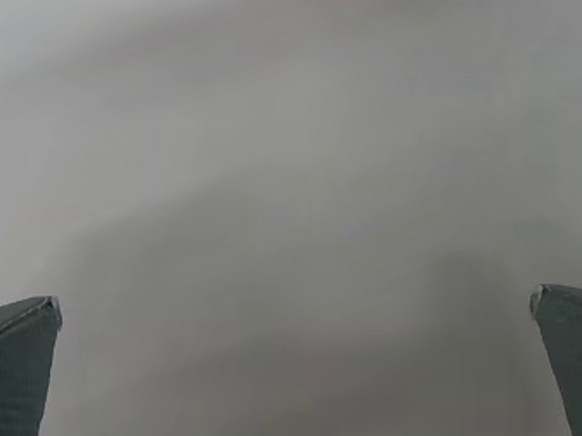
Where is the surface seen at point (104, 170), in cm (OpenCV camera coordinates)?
(-3.7, -0.9, 13.2)

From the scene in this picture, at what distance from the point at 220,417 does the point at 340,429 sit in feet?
0.065

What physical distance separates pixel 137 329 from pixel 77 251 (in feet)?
0.065

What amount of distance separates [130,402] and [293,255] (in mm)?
39

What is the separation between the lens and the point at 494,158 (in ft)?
0.443

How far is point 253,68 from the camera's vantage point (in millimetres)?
144

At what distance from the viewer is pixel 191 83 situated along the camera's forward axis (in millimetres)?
142

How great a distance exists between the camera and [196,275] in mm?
123

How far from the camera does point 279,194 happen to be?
0.131 m

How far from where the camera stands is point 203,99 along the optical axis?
0.141 m

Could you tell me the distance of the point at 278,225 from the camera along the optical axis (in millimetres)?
128

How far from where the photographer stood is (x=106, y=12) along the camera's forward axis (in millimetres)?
150

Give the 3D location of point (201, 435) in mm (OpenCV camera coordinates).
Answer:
(-15, 35, 107)

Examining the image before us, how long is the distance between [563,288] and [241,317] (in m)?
0.052

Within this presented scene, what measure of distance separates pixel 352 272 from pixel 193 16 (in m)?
0.068

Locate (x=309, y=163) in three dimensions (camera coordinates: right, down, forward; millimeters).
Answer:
(3, -10, 135)

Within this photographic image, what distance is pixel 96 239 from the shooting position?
125 millimetres

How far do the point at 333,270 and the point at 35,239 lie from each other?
0.056 meters
